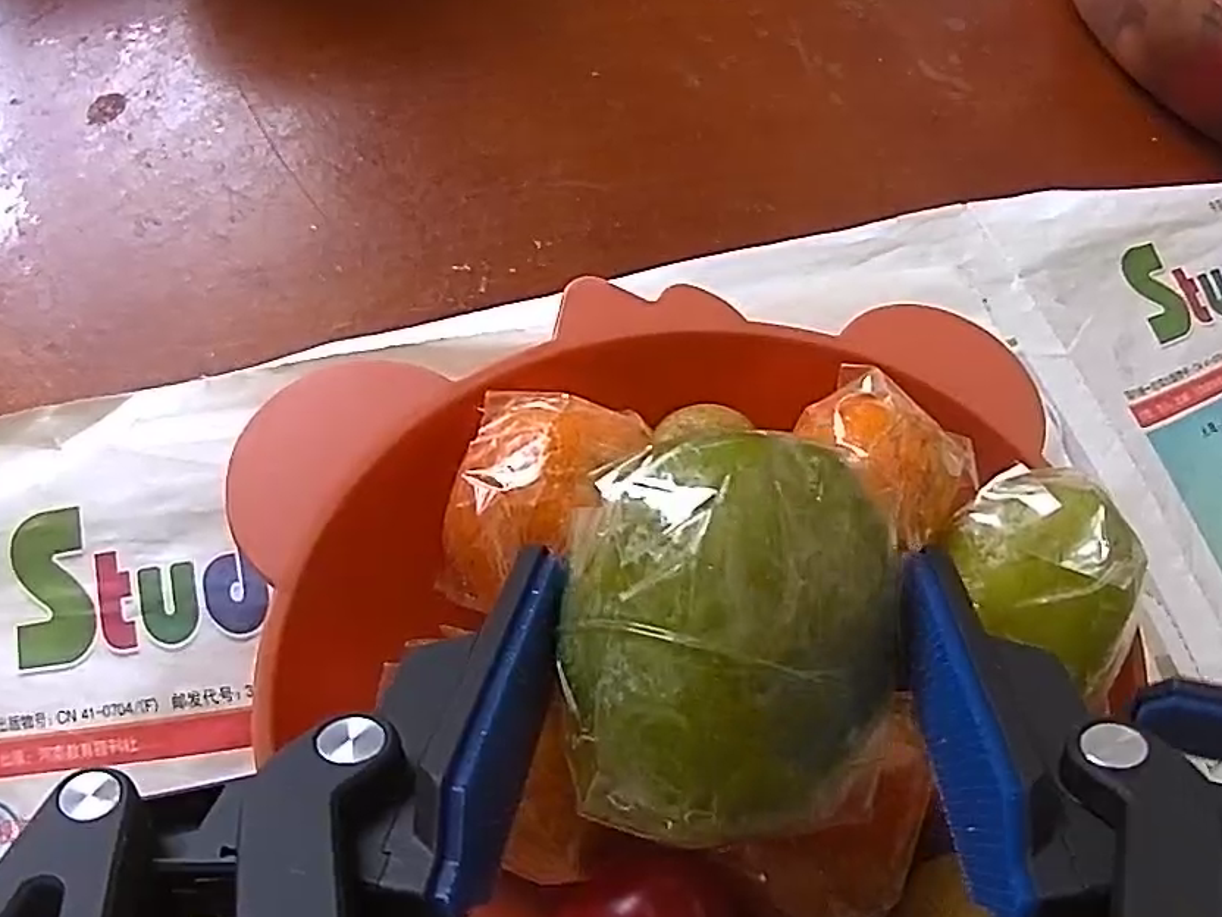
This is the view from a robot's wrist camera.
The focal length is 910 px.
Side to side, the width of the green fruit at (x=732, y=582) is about 4 centimeters.
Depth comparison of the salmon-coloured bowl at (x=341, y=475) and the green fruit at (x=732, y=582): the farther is the salmon-coloured bowl.
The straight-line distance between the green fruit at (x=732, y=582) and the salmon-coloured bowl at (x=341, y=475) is 8 centimeters.
